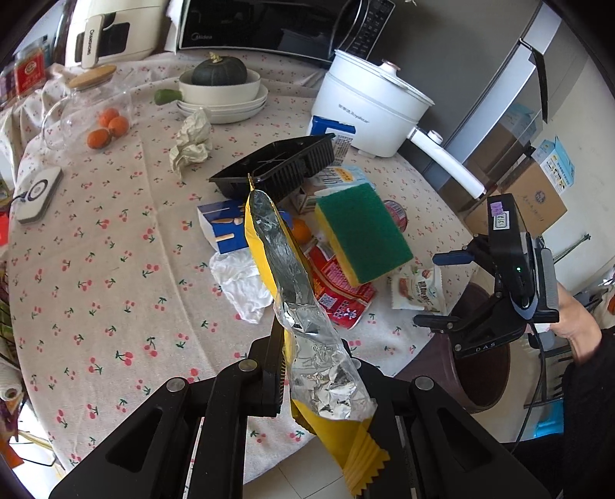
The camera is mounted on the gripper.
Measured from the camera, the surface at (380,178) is 40.3 centimeters away.
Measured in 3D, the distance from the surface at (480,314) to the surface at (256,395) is 21.5 centimeters.
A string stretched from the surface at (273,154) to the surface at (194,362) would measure 24.6 centimeters.
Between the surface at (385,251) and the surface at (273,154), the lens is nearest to the surface at (385,251).
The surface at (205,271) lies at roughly 21.1 centimeters from the camera.
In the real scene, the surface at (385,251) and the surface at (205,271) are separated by 16.5 centimeters, point to point.
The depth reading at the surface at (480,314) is 17.4 centimeters.
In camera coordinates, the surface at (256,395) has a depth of 6.9 centimeters.
